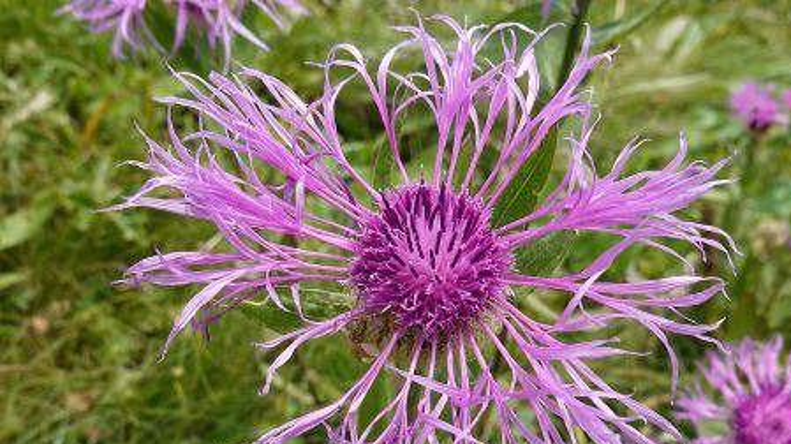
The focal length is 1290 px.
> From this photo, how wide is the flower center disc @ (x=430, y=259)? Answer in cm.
~1.6cm
